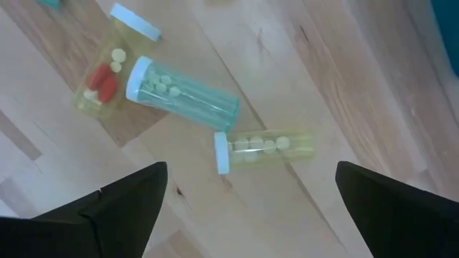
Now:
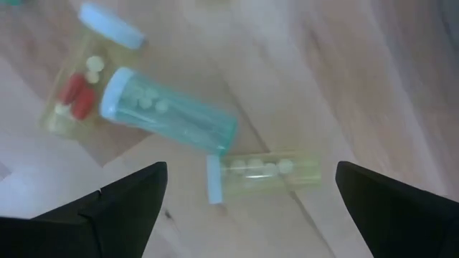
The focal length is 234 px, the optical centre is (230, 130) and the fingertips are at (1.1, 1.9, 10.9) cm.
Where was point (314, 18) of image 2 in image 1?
[301, 15]
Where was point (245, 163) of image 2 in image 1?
[248, 140]
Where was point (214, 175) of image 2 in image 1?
[221, 149]
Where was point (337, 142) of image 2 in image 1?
[326, 119]
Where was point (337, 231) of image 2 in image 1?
[330, 201]
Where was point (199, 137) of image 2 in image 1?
[207, 116]
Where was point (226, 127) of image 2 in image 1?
[229, 107]
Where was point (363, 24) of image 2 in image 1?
[343, 20]
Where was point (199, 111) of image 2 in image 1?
[207, 93]
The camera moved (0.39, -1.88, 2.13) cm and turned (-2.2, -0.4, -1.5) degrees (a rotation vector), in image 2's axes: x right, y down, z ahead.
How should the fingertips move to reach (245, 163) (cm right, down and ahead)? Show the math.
Match in image 1: (248, 140)
Lens distortion: small
Without the rotation = (248, 140) rotated by (2.2, 0.4, 1.5) degrees = (249, 132)
Parallax in y = 132 − 163 = -31 px
Pixels from centre = 132 − 130 = 2 px
Depth = (focal length × move down − pixels from centre × move ahead) / parallax = (234 × (-1.88) − 2 × 2.13) / (-31) = (-439.92 − 4.26) / (-31) = -444.18 / (-31) = 14.3 cm
Right of the camera = (x − centre x) × depth / focal length = (245 − 230) × 14.3 / 234 = 0.9 cm
Down from the camera = (y − centre y) × depth / focal length = (163 − 130) × 14.3 / 234 = 2.0 cm
From the fingertips = (right, down, depth) − fingertips = (0.9, 2.0, 14.3) − (1.1, 1.9, 10.9) = (-0.2, 0.1, 3.4) cm
Is that point where the fingertips would close? no
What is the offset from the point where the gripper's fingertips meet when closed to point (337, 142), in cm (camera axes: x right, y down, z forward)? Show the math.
Match in image 1: (326, 119)
Lens distortion: small
Without the rotation = (326, 119) rotated by (2.2, 0.4, 1.5) degrees = (329, 112)
Parallax in y = 112 − 142 = -30 px
Pixels from centre = 112 − 130 = -18 px
Depth = (focal length × move down − pixels from centre × move ahead) / parallax = (234 × (-1.88) − (-18) × 2.13) / (-30) = (-439.92 − (-38.34)) / (-30) = -401.58 / (-30) = 13.4 cm
Right of the camera = (x − centre x) × depth / focal length = (337 − 230) × 13.4 / 234 = 6.1 cm
Down from the camera = (y − centre y) × depth / focal length = (142 − 130) × 13.4 / 234 = 0.7 cm
From the fingertips = (right, down, depth) − fingertips = (6.1, 0.7, 13.4) − (1.1, 1.9, 10.9) = (5.0, -1.2, 2.5) cm
Is that point where the fingertips would close? no
